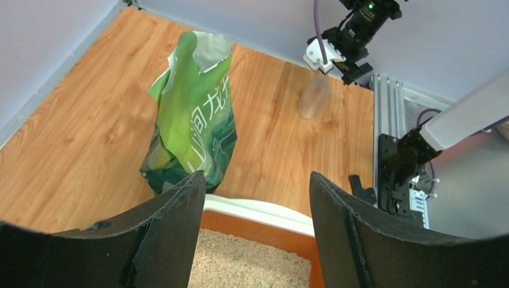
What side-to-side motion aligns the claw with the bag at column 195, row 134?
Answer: left: 80 millimetres
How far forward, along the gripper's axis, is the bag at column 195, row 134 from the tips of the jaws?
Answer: roughly 138 millimetres
